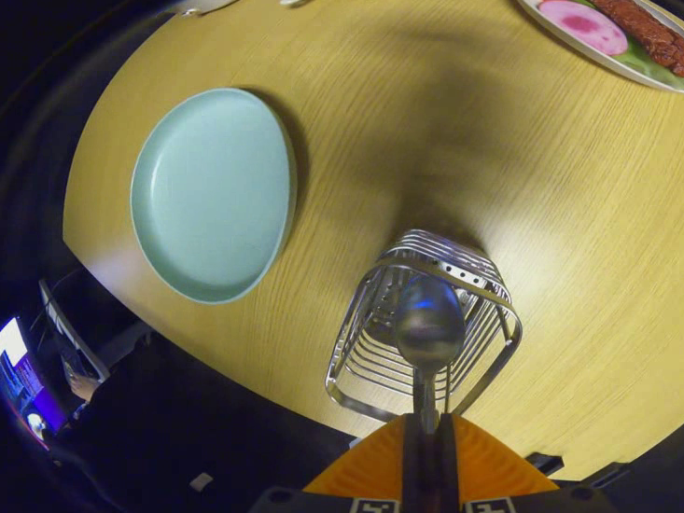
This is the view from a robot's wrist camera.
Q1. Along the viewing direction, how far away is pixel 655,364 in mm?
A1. Roughly 152 mm.

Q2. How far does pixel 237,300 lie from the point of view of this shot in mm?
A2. Roughly 287 mm.

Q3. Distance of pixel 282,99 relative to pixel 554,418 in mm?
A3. Roughly 420 mm.

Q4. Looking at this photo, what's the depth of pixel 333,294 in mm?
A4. Roughly 247 mm.

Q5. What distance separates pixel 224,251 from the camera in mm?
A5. Roughly 267 mm.

